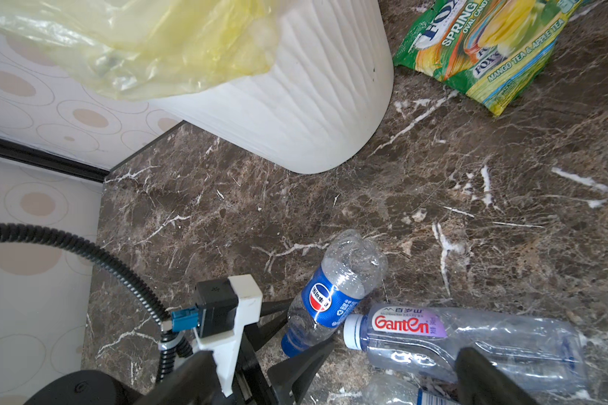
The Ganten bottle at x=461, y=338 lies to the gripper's right.
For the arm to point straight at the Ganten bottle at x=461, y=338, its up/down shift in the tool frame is 8.0 centimeters down.
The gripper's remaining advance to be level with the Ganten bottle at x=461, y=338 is 7.4 centimeters.
